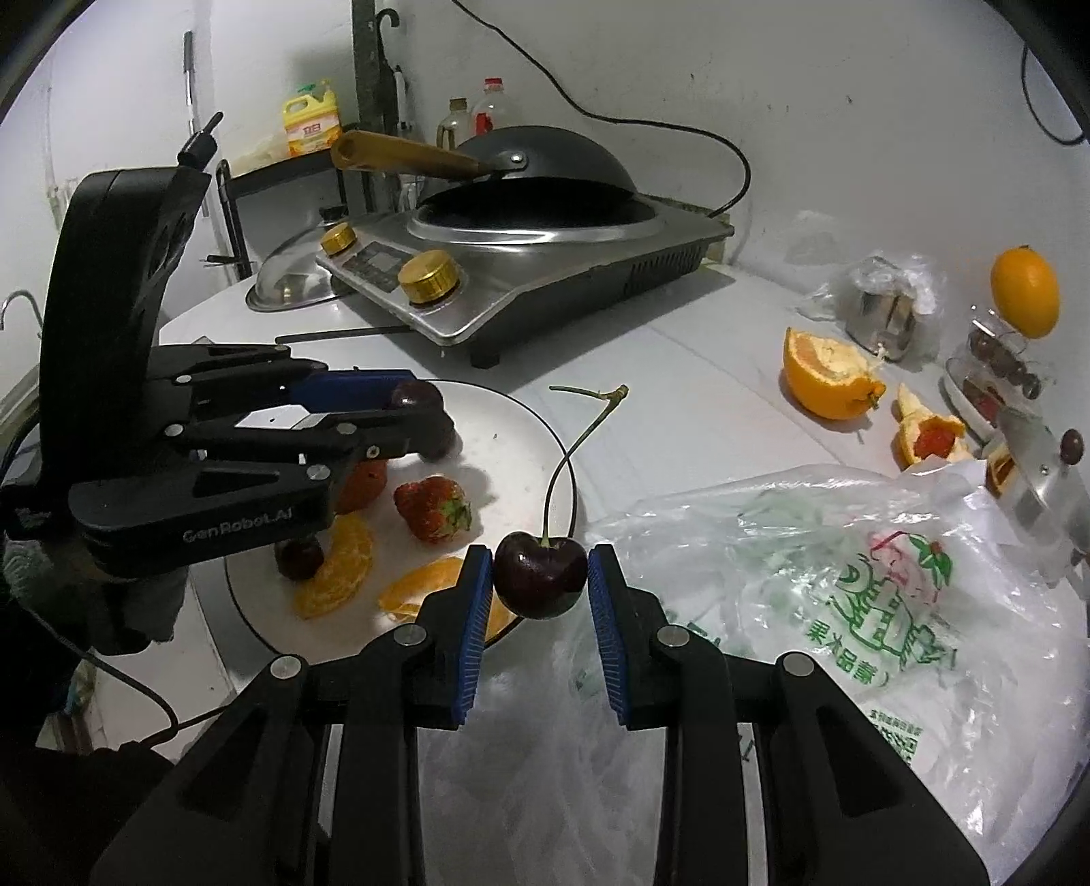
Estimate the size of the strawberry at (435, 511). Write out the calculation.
Real size ≈ 3.1 cm
Endpoints: (421, 480), (448, 541)
Apparent size = √((448 - 421)² + (541 - 480)²) = 67 px
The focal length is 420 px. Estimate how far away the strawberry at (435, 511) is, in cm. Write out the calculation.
Depth = focal length · real size / apparent size = 420 · 3.1 / 67 = 19.4 cm
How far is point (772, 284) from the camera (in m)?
0.486
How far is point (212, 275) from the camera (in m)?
0.965
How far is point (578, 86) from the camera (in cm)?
50.2
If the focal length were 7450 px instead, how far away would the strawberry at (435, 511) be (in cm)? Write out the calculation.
Depth = focal length · real size / apparent size = 7450 · 3.1 / 67 = 344.7 cm
